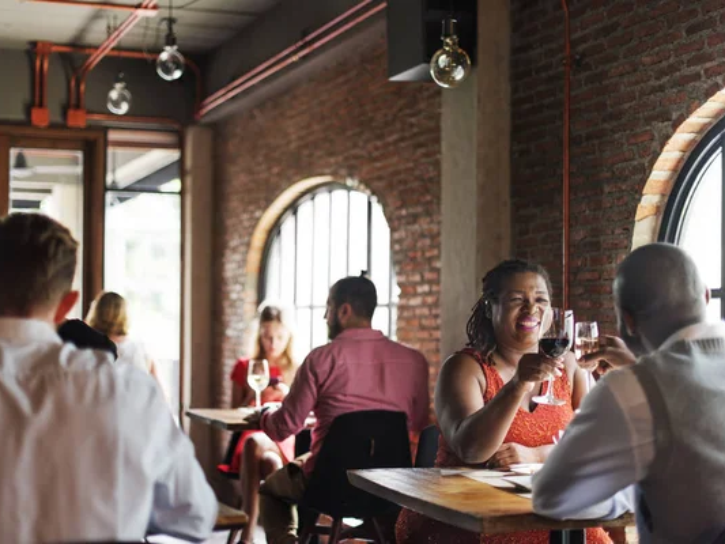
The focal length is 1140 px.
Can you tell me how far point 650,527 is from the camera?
8.08ft

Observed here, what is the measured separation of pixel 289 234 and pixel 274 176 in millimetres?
478

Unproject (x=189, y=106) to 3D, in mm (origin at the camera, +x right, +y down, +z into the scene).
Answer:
(-1556, -1488, 10298)

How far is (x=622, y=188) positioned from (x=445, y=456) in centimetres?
191

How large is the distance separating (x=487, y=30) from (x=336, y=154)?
7.62 feet

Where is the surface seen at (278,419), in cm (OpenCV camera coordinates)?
(-39, 69, 532)

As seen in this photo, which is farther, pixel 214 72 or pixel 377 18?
pixel 214 72

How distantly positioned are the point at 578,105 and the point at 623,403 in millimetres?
3064

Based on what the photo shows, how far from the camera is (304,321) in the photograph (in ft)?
28.9

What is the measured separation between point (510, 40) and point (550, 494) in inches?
144

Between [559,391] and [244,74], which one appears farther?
[244,74]

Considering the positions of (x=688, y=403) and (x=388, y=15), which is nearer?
(x=688, y=403)

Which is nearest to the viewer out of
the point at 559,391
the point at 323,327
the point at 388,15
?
the point at 559,391

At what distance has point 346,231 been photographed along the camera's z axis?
805 centimetres

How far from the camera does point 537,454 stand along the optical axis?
3.38 m

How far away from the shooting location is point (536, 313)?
3661 millimetres

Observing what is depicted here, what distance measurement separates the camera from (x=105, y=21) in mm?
8898

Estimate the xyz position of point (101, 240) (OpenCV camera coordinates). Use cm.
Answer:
(-232, -28, 1015)

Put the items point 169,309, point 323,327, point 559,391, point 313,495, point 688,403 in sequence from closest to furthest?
point 688,403
point 559,391
point 313,495
point 323,327
point 169,309

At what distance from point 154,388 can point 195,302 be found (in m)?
8.39

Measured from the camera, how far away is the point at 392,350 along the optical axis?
5344 millimetres

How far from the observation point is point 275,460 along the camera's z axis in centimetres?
652

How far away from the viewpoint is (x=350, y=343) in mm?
5262
